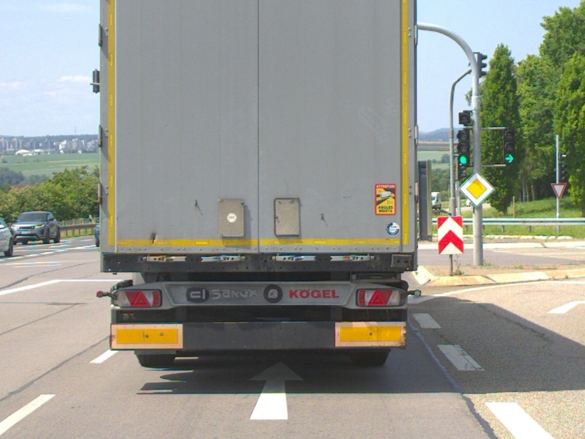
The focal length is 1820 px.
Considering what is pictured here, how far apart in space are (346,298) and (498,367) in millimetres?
3425

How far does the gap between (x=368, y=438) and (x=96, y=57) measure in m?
3.96

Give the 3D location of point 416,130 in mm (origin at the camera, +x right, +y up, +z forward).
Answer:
(946, 673, 13830)

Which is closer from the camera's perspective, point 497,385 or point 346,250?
point 346,250

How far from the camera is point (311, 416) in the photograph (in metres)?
13.4

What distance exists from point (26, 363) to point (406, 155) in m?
5.33

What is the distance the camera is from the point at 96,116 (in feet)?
46.4

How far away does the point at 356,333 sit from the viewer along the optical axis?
14.2m

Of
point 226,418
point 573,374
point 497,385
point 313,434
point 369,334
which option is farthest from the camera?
point 573,374

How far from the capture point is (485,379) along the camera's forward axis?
16330 millimetres

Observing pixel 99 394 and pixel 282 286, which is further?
pixel 282 286

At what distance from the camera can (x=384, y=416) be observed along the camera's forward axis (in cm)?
1369

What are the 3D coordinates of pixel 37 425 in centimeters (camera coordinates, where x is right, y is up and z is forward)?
(-179, -144, 1282)

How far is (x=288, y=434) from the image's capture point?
12.3m

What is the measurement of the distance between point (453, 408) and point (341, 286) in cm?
319

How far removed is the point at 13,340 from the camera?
68.1 ft

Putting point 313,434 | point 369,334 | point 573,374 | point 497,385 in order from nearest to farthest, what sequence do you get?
point 313,434 < point 369,334 < point 497,385 < point 573,374

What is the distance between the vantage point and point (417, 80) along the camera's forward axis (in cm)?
1380

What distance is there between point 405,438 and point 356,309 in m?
2.36

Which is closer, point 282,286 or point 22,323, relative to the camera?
point 282,286

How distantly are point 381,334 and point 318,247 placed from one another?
0.86m

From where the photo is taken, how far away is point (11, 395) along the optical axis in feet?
48.6

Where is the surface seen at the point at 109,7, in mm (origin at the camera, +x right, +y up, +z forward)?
(-1422, 1634, 14174)
